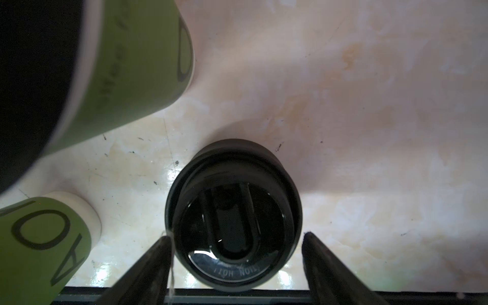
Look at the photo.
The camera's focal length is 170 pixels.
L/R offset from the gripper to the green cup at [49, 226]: left by 13.0 centimeters
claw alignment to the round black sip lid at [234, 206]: left by 0.0 centimeters, then up by 1.5 centimeters
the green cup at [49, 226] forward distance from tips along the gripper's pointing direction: 2.2 centimeters
